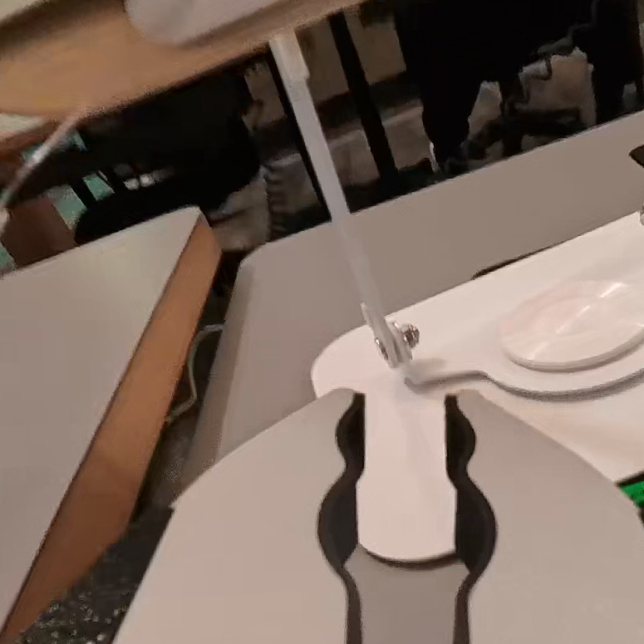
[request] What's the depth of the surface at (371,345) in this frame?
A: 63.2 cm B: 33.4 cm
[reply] B
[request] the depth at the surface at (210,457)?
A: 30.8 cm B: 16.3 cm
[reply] A
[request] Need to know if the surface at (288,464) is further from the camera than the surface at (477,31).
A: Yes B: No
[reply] B
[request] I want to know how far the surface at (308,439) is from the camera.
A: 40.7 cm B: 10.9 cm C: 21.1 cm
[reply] B
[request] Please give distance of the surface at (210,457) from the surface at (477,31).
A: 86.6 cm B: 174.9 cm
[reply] B
